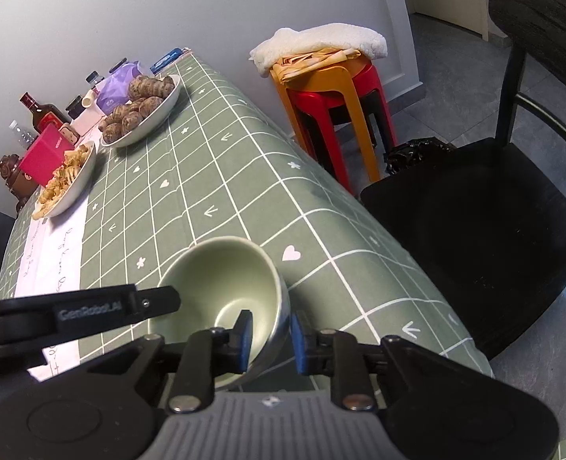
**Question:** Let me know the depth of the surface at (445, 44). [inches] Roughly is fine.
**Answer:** 59

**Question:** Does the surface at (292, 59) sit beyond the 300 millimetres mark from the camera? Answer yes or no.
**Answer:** Yes

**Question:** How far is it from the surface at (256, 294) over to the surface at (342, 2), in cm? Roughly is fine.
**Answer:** 116

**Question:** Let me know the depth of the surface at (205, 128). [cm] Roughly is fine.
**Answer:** 39

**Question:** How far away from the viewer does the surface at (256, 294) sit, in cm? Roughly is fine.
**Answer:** 20

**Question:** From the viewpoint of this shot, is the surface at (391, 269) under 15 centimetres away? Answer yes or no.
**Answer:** No

